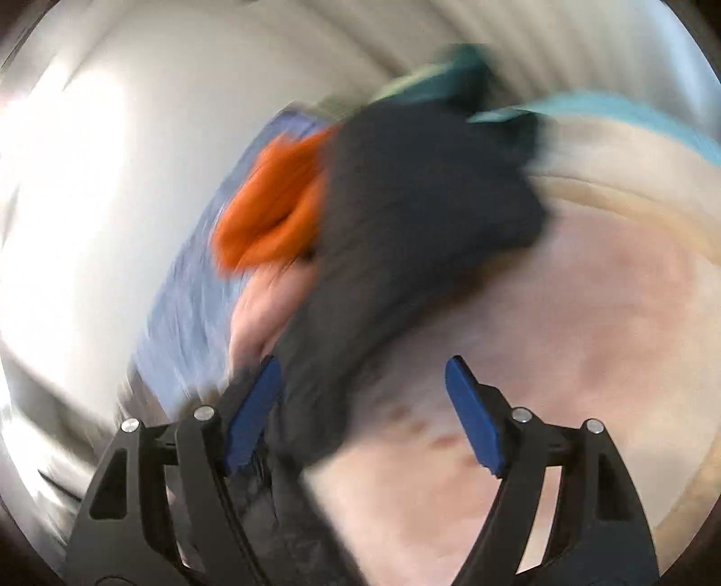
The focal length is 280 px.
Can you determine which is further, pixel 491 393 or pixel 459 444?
pixel 459 444

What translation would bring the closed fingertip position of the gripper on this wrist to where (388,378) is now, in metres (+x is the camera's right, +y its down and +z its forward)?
(0.020, 0.039, 0.090)

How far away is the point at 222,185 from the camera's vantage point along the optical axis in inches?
41.29

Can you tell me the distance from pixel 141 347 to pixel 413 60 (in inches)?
70.16

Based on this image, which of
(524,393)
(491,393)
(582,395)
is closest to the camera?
(491,393)

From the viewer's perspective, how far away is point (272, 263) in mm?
359

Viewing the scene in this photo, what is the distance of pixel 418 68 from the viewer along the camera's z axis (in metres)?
0.756

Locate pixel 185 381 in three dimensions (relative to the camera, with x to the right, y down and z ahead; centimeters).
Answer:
(-81.4, 43.3, 103.4)

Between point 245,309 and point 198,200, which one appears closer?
point 245,309

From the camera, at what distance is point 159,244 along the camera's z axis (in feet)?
3.530

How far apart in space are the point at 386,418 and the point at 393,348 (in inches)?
2.46

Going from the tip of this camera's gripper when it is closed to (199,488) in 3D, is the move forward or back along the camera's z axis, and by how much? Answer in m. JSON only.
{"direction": "back", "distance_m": 0.090}

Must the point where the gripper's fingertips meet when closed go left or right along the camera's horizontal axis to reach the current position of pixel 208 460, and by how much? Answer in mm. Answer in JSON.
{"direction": "left", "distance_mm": 38}

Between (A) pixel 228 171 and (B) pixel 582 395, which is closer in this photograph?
(B) pixel 582 395

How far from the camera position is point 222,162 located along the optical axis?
109.4 centimetres

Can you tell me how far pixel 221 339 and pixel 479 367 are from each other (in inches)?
43.48

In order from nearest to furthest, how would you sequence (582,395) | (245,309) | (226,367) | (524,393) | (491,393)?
(491,393) → (582,395) → (524,393) → (245,309) → (226,367)

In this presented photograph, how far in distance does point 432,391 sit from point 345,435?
0.310 ft

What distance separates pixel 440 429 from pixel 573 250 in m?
0.149

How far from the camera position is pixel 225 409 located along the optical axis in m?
0.071

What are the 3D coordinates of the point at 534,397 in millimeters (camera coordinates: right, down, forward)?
(96, 62, 124)

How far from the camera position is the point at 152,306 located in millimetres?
1085

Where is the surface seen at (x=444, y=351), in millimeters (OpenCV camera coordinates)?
(59, 47, 192)

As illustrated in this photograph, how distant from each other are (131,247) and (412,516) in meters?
1.527

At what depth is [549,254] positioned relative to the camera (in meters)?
0.160

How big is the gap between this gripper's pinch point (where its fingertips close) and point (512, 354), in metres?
0.093

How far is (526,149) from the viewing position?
0.212 meters
